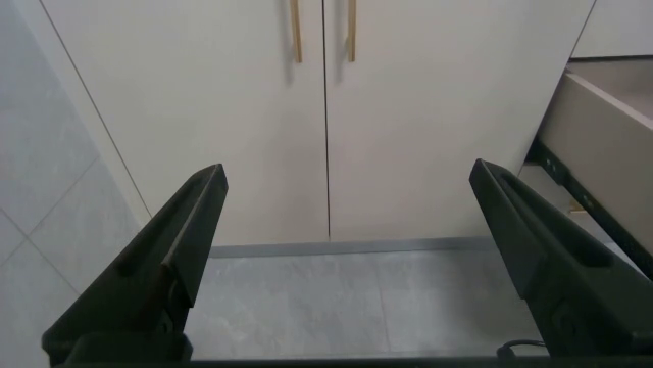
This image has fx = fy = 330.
Check which of the spot at x=298, y=42 and the spot at x=78, y=188 is farther from the camera. Answer in a sentence.
Answer:
The spot at x=78, y=188 lies farther out.
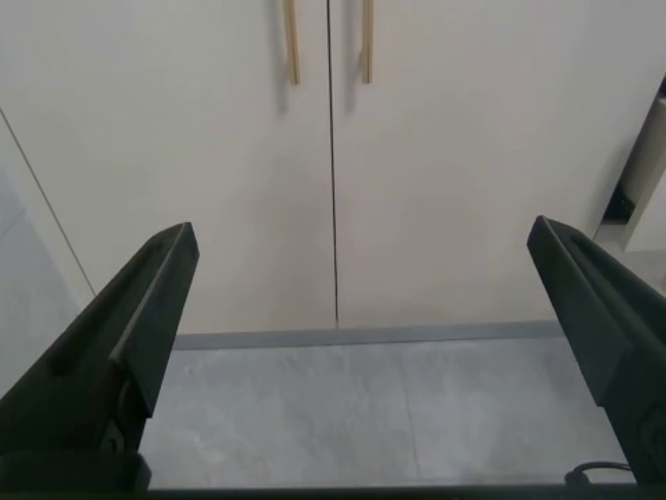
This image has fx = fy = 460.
Check which of the spot at x=42, y=221 and the spot at x=551, y=21 is farther from the camera. Answer in a sentence.
Answer:
The spot at x=42, y=221 lies farther out.
